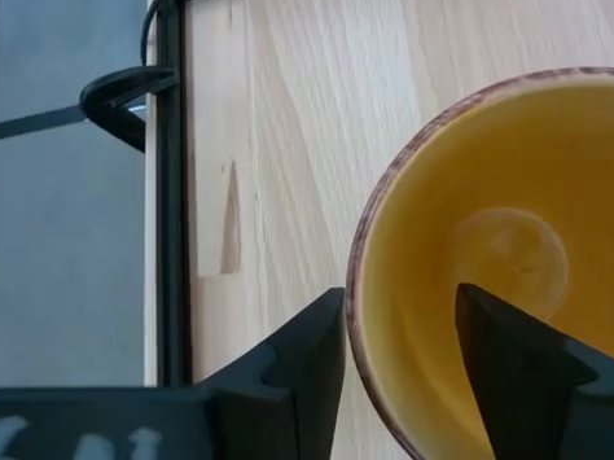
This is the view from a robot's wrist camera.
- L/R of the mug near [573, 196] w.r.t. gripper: Right
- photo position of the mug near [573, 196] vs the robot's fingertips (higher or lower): Higher
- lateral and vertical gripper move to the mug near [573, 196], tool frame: Right: 4.8 centimeters, up: 2.5 centimeters
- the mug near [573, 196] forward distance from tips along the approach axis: 1.5 centimeters
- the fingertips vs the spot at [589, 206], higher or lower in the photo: Lower
